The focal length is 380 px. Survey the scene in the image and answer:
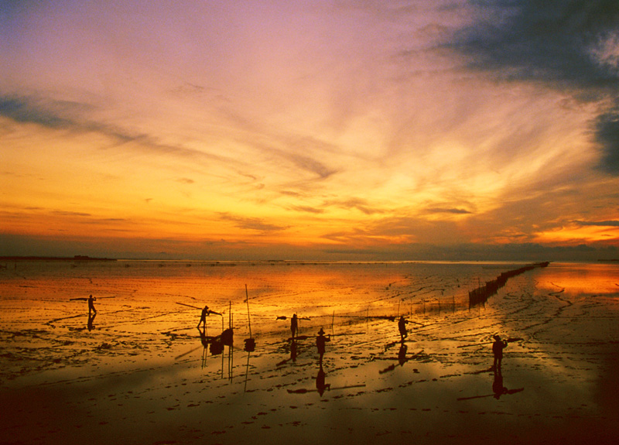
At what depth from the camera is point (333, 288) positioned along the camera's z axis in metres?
70.9

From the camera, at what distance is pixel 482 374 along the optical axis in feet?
56.1

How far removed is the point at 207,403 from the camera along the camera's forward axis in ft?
44.9

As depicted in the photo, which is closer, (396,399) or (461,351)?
(396,399)

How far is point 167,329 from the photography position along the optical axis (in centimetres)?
2845

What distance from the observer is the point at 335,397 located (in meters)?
14.4

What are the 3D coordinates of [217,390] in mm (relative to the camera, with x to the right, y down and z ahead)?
(-3604, 6600, 15031)

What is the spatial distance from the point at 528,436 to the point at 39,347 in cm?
2421

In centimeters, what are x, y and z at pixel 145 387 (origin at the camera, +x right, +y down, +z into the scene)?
(-657, 662, 1536)

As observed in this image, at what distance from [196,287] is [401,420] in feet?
201

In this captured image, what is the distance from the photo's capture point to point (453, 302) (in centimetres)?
4703

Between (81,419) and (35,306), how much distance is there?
34.7 metres

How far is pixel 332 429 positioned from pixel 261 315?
25.8 meters

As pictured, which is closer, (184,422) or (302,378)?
(184,422)

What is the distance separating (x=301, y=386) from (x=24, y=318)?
28.4m

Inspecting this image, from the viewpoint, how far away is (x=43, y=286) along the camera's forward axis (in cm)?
6397

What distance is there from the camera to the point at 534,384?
15.9 m

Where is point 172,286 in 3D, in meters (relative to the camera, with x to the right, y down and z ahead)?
(-24.75, 11.64, 69.31)

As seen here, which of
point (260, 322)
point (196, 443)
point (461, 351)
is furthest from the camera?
point (260, 322)

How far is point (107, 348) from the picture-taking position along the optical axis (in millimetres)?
21938

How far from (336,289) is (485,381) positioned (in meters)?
53.3

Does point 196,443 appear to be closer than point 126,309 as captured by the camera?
Yes

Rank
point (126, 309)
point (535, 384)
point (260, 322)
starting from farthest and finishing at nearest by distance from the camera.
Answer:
point (126, 309) > point (260, 322) > point (535, 384)
